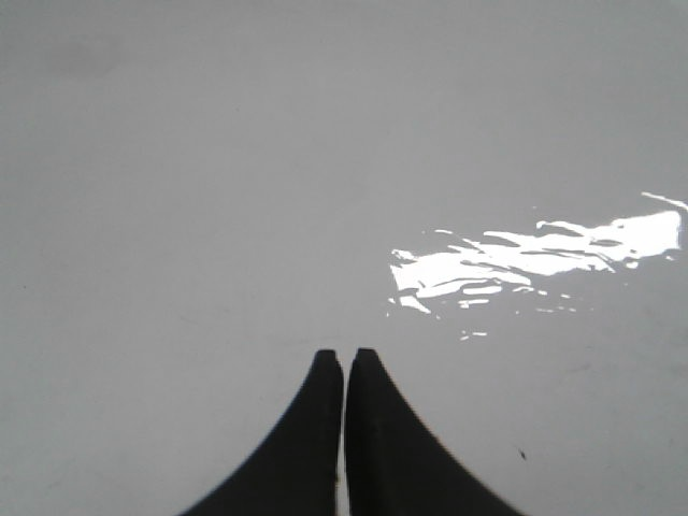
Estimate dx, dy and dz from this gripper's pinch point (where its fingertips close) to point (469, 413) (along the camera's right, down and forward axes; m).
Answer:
(0.051, 0.039, 0.102)

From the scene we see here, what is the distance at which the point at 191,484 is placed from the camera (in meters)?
0.210

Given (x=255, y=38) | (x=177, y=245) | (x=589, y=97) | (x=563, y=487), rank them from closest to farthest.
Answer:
(x=563, y=487), (x=177, y=245), (x=589, y=97), (x=255, y=38)

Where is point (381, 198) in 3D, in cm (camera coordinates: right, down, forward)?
(1.9, -2.0, 27.6)

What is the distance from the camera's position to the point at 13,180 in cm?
29.3

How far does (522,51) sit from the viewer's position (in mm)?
326

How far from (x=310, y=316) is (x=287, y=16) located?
0.213 meters

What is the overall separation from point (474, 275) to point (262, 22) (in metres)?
0.221

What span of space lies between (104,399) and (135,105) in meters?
0.173

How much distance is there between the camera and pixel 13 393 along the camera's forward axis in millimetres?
231

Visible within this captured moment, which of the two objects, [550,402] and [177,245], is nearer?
[550,402]

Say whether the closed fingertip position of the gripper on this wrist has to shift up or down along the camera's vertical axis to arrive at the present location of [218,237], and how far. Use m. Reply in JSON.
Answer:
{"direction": "up", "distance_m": 0.033}

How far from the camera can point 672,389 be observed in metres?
0.219

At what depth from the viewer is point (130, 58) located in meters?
0.337

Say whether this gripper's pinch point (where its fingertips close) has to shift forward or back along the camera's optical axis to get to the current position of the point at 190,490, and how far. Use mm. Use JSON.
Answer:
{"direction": "forward", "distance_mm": 92}

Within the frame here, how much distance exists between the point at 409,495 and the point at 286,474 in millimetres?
16

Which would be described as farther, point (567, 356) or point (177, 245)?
point (177, 245)

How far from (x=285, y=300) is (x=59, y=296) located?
0.356ft

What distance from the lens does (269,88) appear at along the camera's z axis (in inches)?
12.51

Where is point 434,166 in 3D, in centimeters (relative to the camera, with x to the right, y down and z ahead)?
(4.9, -3.8, 28.6)

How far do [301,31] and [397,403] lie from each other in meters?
0.302

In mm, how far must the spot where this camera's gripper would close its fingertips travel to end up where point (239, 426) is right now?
121

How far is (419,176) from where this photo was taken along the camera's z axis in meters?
0.283

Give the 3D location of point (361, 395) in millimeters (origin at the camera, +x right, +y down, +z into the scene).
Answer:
(3, 27, 92)

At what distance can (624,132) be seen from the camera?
11.51 inches

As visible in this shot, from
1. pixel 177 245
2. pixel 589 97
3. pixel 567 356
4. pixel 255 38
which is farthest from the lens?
pixel 255 38

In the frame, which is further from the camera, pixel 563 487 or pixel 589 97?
pixel 589 97
